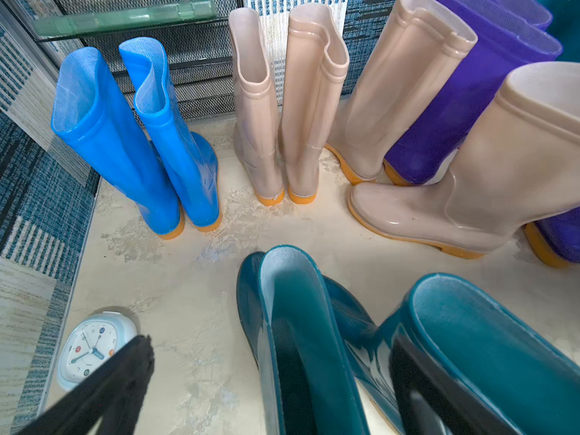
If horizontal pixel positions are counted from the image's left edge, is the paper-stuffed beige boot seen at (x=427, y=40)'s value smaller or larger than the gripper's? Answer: larger
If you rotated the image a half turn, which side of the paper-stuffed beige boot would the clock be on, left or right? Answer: right
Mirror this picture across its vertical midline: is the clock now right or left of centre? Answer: right
